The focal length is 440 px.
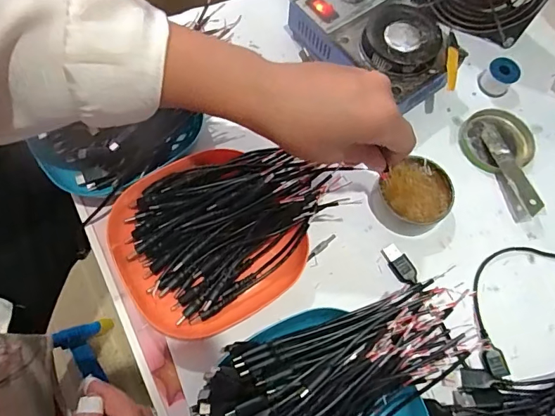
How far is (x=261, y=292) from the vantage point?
13.67 inches

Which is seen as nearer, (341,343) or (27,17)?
(27,17)

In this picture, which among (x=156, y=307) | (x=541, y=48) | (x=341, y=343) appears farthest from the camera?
(x=541, y=48)

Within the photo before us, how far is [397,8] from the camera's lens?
39.6 centimetres

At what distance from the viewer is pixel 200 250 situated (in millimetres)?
343

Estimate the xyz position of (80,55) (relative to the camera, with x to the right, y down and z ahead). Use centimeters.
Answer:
(-11.0, -8.5, 24.5)

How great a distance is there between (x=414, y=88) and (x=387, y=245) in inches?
5.68

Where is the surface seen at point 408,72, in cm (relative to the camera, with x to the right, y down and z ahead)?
(11.6, -12.0, 38.9)

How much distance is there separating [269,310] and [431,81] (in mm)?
250

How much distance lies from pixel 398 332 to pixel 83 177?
27.9 cm

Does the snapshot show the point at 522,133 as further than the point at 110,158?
Yes

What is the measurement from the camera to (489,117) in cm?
42.5

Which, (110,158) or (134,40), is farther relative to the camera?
(110,158)

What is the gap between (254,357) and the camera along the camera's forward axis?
298mm

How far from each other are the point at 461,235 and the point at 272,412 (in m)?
0.22

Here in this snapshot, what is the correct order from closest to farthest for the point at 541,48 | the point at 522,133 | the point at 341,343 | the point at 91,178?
the point at 341,343, the point at 91,178, the point at 522,133, the point at 541,48

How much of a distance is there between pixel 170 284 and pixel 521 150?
0.34 m

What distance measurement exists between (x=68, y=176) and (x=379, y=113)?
10.15 inches

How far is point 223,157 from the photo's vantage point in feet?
1.20

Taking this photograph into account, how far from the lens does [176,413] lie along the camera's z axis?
0.32 m

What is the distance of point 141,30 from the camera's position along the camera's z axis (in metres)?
0.26

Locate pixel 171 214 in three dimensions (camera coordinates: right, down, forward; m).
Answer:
(-0.084, 0.005, 0.347)

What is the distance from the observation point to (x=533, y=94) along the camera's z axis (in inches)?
17.64
